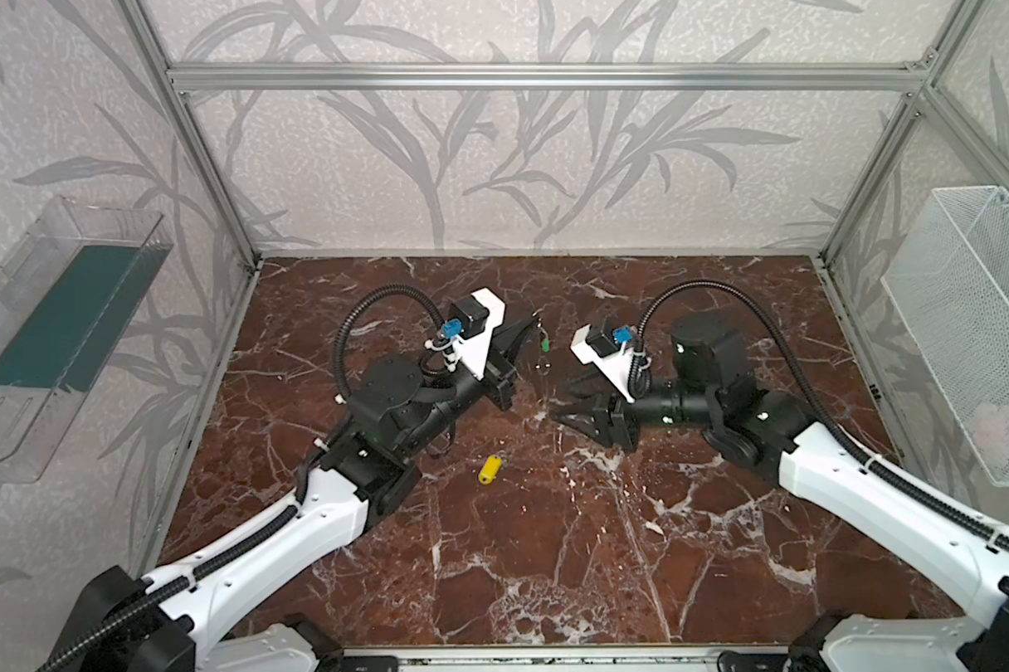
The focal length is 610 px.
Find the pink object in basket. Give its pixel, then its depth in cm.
(996, 433), 74.5 cm
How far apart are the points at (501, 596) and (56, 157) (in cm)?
80.6
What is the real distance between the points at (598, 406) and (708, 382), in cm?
11.8
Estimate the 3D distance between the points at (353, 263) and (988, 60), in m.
1.10
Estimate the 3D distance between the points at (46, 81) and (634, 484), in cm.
94.9
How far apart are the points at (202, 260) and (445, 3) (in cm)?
62.6
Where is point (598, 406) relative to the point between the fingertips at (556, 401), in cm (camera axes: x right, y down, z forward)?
4.1, -0.7, -7.6
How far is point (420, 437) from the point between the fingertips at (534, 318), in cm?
18.7
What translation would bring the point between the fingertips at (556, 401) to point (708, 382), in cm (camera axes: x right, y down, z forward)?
14.5, -3.8, -12.2
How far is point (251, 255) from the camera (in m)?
1.24
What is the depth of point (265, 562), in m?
0.48
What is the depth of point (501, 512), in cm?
90.6
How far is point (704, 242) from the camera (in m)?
1.28
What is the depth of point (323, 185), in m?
1.15
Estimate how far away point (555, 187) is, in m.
1.16
